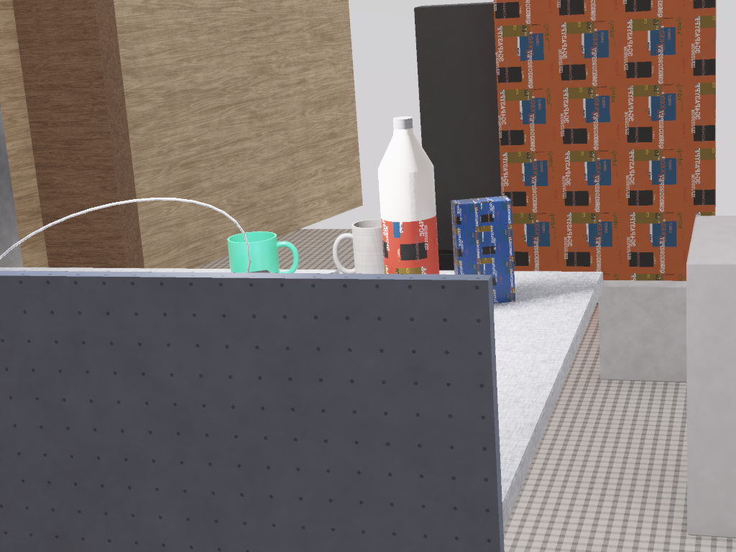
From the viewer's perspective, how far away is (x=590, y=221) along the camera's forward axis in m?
5.155

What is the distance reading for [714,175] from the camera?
496.7cm

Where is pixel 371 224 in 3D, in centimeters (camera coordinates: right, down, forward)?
(0.7, -9.0, 221.6)

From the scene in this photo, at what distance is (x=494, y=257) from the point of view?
2.023m

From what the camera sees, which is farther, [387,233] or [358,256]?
[358,256]

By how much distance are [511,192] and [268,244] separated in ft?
10.298

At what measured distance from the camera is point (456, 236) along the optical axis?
2.008 m

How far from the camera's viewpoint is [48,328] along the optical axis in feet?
4.354

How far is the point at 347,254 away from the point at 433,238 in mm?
4401

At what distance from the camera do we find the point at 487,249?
2.019 meters

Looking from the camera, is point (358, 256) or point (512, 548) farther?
point (512, 548)

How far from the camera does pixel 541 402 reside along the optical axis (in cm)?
159.4

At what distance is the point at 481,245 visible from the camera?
2.016 meters

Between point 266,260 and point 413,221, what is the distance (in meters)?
0.343

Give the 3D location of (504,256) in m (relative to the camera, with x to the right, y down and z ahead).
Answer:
(0.219, -0.032, 2.024)

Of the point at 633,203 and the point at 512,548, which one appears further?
the point at 633,203

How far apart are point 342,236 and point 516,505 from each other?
1499mm
